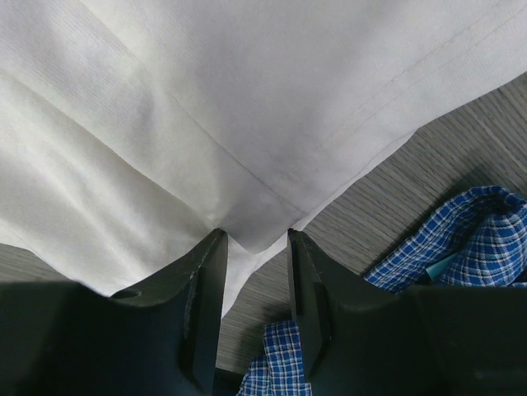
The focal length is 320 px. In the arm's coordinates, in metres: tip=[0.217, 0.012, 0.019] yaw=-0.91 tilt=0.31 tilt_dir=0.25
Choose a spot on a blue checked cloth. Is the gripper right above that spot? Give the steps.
Blue checked cloth: pixel (478, 228)
Going straight down, the gripper lands at: (258, 236)
Gap right in the image ≈ 0.100 m
Gap up in the image ≈ 0.006 m
Image right, in the arm's axes = (cos(yaw), sin(yaw)) = (cos(-0.91), sin(-0.91)) = (0.614, -0.790)
Image up, in the arm's axes = (-sin(yaw), cos(yaw)) = (0.790, 0.614)
Move = gap right * image right + gap up * image up = 0.100 * (0.614, -0.790) + 0.006 * (0.790, 0.614) = (0.066, -0.075) m
Target = tip + move = (0.217, 0.012) + (0.066, -0.075) = (0.283, -0.063) m
Length of the move = sqrt(0.066^2 + (-0.075)^2) = 0.100 m
Lined up (within 0.02 m)? 0.100 >= 0.02, so no
